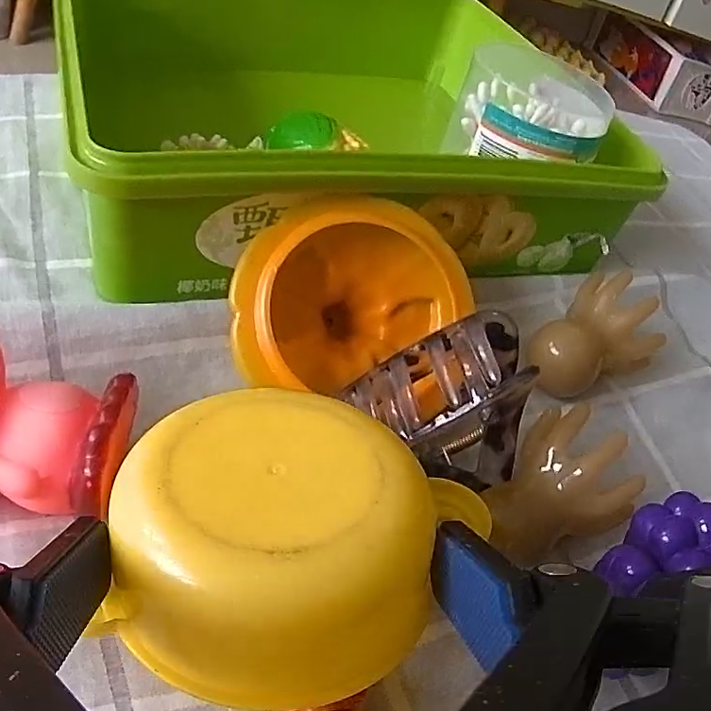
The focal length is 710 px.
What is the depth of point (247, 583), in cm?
11.8
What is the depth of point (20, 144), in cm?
30.3
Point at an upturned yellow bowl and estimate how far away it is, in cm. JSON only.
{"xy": [274, 538], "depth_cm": 12.4}
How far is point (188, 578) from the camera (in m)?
0.120
